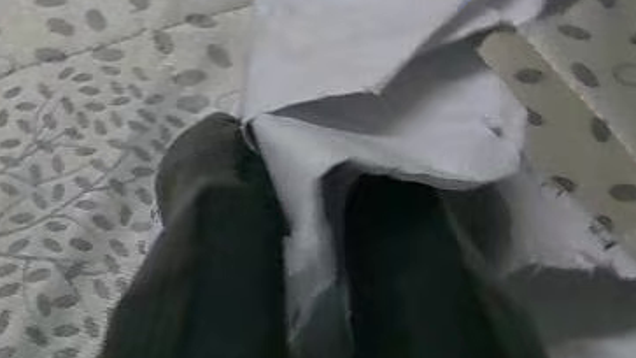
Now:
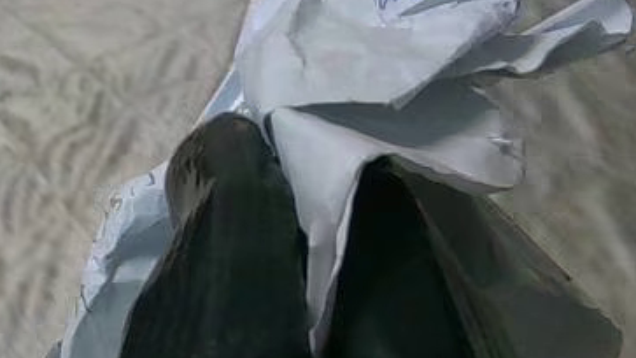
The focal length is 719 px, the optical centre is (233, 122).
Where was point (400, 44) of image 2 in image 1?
moved
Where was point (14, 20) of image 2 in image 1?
out of view
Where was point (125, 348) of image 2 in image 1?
on the gripper
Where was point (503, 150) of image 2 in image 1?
on the gripper
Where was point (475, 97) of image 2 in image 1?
on the gripper
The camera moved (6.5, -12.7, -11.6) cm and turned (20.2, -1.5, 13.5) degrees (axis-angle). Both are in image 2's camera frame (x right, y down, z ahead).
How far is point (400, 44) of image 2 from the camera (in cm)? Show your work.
Same point in image 1: it moved, so can't triangulate
Depth: about 9.6 cm
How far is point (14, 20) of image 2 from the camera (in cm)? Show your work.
Same point in image 1: out of view, so can't triangulate
Depth: about 77.0 cm
